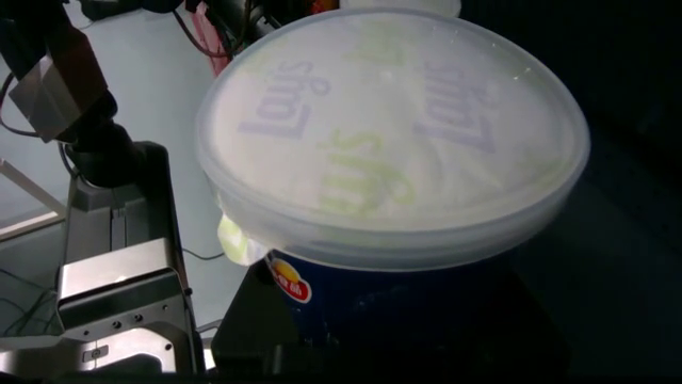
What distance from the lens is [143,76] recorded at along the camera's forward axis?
82.21 inches

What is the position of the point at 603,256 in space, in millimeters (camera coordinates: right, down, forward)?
(249, 61, 326)

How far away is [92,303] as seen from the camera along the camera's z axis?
0.46m

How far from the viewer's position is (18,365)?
37.7 centimetres

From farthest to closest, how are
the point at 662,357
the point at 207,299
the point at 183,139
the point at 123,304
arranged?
the point at 183,139
the point at 207,299
the point at 123,304
the point at 662,357

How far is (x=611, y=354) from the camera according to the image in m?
0.28

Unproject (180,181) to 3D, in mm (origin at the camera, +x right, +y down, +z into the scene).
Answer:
(-703, -42, 1565)

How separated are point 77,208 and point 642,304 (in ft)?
2.31

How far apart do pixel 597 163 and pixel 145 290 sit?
1.850 feet

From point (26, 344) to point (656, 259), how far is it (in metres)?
0.66

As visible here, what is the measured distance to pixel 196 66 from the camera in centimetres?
208.2

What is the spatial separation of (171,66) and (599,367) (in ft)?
7.79

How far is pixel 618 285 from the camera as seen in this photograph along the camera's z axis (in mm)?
311

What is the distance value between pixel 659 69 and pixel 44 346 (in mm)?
687

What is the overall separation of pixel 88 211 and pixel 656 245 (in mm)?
708

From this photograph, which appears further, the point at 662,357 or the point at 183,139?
the point at 183,139

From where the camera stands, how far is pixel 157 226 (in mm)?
521

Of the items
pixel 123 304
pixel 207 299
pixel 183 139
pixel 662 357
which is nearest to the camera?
pixel 662 357

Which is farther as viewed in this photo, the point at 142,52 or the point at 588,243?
the point at 142,52

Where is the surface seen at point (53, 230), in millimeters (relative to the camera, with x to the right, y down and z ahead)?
(-1270, 177, 1562)

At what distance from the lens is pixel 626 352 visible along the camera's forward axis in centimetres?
28.1

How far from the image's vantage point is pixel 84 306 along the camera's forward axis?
1.490 feet

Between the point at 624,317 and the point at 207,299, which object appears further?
the point at 207,299
